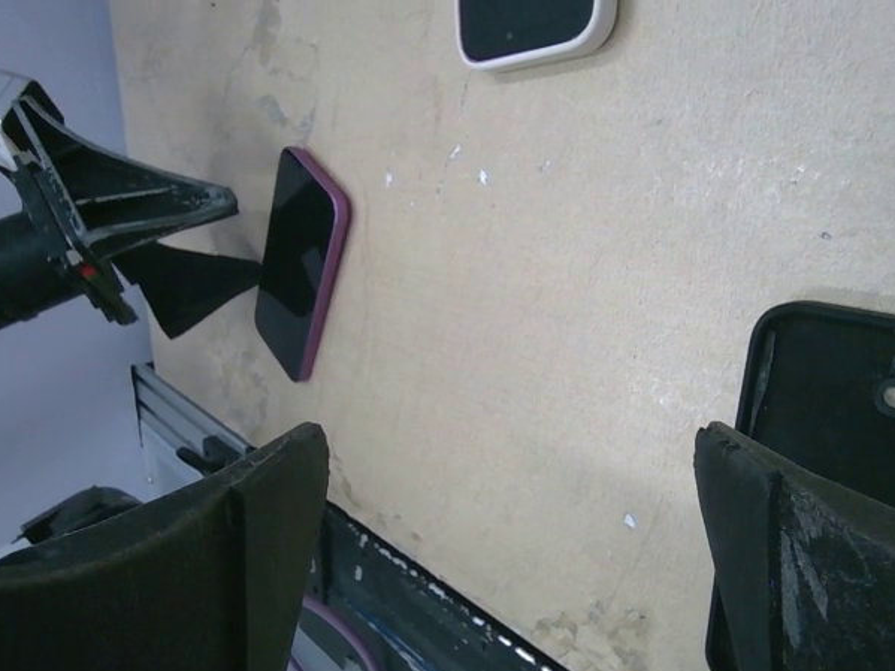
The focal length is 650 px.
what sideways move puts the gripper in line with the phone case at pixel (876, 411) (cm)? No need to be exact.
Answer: 11 centimetres to the right.
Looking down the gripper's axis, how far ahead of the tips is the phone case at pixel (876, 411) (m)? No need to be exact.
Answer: About 0.03 metres.
